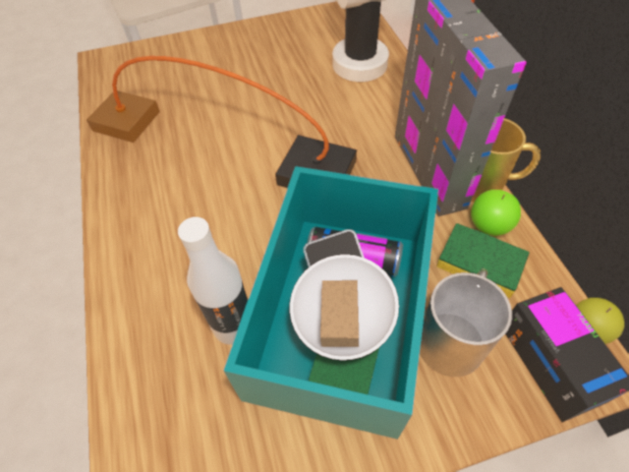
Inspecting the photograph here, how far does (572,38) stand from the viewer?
96.6 cm

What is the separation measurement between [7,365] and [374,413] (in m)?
1.308

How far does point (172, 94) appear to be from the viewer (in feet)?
3.084

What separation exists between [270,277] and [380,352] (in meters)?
0.180

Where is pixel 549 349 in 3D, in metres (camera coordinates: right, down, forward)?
(0.276, 0.133, 0.543)

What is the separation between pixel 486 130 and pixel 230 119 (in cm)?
49.0

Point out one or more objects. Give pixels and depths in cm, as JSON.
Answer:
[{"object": "bowl", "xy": [371, 304], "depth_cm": 58.1}, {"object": "sponge", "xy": [484, 254], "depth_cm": 67.3}, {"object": "box", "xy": [453, 97], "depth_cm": 60.3}]

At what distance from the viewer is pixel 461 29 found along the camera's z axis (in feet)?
1.859

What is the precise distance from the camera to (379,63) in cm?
92.4

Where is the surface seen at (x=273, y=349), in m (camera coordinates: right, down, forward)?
(-0.055, 0.153, 0.626)

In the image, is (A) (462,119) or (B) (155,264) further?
(B) (155,264)

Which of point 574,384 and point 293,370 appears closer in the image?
point 574,384

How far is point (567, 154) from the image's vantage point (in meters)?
1.068

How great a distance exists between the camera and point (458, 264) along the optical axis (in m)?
0.665

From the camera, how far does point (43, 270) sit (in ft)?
5.036

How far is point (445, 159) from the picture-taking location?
669 mm

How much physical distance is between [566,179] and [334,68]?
1.994 ft

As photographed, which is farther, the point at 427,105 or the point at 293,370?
the point at 427,105
